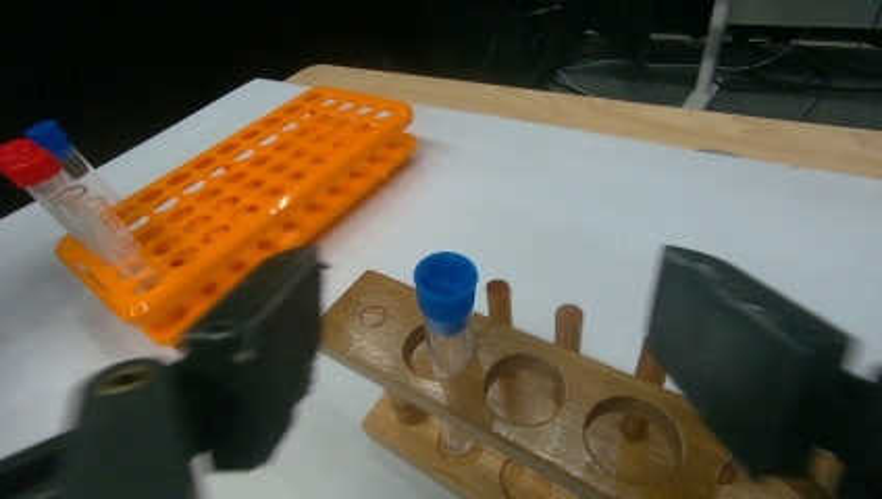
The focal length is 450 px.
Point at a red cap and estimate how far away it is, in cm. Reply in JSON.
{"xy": [28, 163], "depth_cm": 22.1}
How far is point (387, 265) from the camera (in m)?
0.298
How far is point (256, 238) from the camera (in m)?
0.281
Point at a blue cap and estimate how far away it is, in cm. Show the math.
Position in the image: (446, 275)
Endpoints: (417, 293), (473, 293)
Size in pixels = 473 - 417 = 56 px
Physical size ≈ 1.4 cm
Distance = focal length * physical size / size in pixels = 450 * 1.4 / 56 = 11.2 cm
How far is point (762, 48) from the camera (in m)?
1.689
